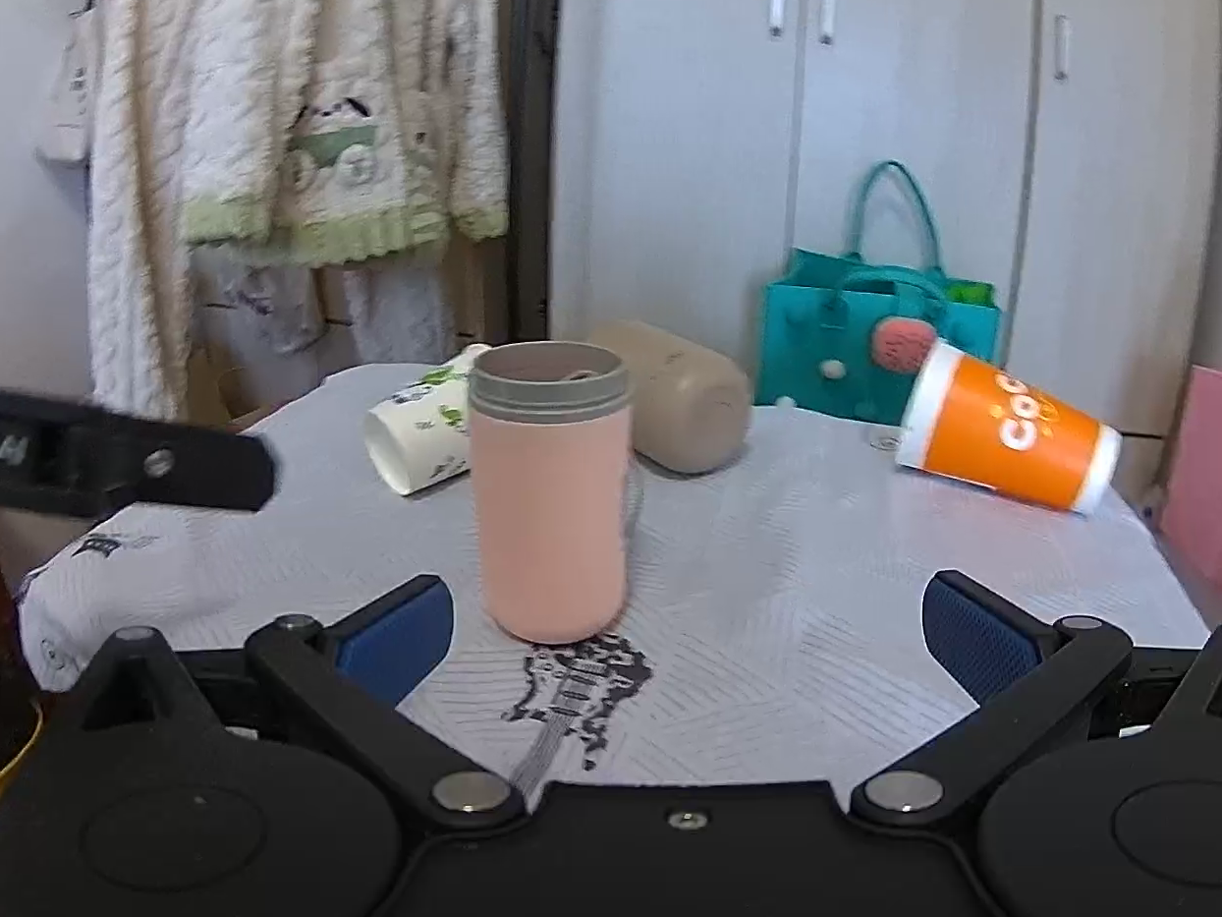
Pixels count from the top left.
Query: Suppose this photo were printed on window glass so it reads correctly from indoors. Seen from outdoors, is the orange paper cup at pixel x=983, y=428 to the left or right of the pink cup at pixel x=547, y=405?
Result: Left
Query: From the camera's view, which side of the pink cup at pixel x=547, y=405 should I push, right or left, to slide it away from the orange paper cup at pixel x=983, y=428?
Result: Right
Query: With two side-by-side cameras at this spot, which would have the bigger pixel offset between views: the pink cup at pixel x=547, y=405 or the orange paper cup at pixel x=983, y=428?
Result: The pink cup
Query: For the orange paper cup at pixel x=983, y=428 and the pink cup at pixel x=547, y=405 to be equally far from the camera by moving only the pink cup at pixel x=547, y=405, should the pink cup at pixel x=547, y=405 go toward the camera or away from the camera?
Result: Away from the camera
